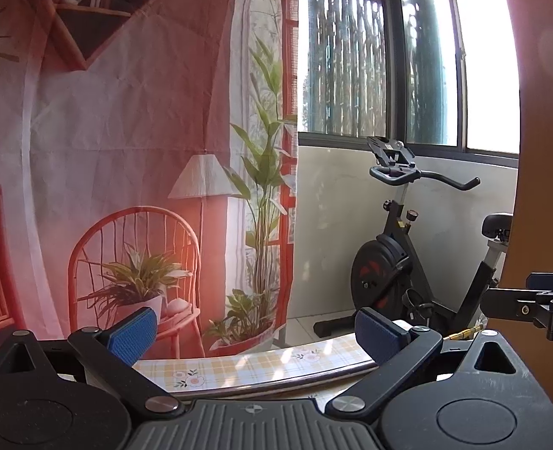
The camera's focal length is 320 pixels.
Prompt: So how far away from us is the spot at pixel (484, 199) in this picture? Reply in plain English.
Response: The range from the camera to the spot at pixel (484, 199) is 119.1 centimeters.

Prompt: Is distance camera to the spot at pixel (382, 352) smaller than 7.4 centimeters?
Response: no

Prompt: Measure how far the spot at pixel (187, 312) and the spot at pixel (34, 192) are from each other. Reply in plain English.
Response: The vector from the spot at pixel (187, 312) to the spot at pixel (34, 192) has a length of 56.4 centimeters.

Prompt: Say which is more distant from the camera: the spot at pixel (34, 192) or the spot at pixel (264, 102). Reply in plain English.
Response: Measured from the camera, the farther of the spot at pixel (34, 192) and the spot at pixel (264, 102) is the spot at pixel (264, 102).

Prompt: camera distance: the spot at pixel (187, 312) less than the spot at pixel (18, 234)?
Response: no

Prompt: Depth to the spot at pixel (463, 275), please. Reply in plain English.
Response: Relative to the camera, the spot at pixel (463, 275) sits at a depth of 131.3 centimeters.

